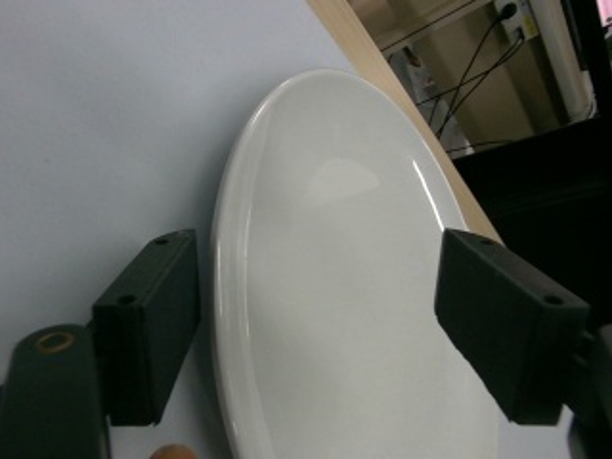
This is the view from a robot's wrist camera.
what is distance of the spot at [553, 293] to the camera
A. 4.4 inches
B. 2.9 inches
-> B. 2.9 inches
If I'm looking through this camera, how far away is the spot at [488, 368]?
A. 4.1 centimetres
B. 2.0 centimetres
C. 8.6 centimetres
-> C. 8.6 centimetres
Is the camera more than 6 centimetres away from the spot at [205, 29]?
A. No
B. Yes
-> B. Yes
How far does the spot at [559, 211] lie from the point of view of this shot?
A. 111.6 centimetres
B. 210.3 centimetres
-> A. 111.6 centimetres
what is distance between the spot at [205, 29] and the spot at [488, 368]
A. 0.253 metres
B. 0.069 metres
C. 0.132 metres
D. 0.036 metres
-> C. 0.132 metres
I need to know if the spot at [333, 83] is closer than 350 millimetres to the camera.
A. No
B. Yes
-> B. Yes
